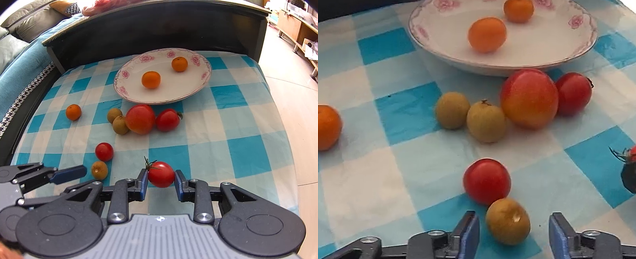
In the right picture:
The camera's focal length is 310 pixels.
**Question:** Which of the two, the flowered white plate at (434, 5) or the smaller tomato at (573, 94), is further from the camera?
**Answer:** the flowered white plate

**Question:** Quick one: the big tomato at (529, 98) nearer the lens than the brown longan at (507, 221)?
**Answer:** no

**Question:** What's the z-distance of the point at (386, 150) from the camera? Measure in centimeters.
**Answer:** approx. 21.3 centimeters

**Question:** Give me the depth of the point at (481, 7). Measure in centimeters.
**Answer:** approx. 34.2 centimeters

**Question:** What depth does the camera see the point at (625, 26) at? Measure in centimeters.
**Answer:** approx. 34.0 centimeters

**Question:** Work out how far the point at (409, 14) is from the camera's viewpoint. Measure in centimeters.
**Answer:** approx. 35.3 centimeters

